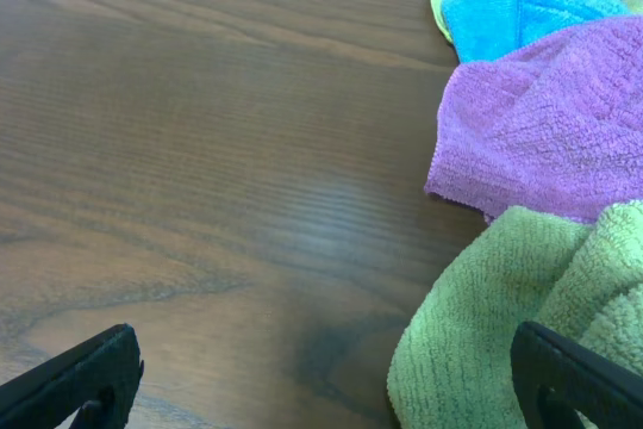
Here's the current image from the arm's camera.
At which pixel can you see the purple cloth, and how far away, in meters? Answer: (573,119), 0.185 m
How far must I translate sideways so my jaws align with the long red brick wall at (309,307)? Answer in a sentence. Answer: No long red brick wall in view, so I can't say.
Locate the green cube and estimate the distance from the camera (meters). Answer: I can't spot any green cube.
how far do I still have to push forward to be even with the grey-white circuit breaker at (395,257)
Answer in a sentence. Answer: I'd need a view that shows the grey-white circuit breaker, and this one doesn't.
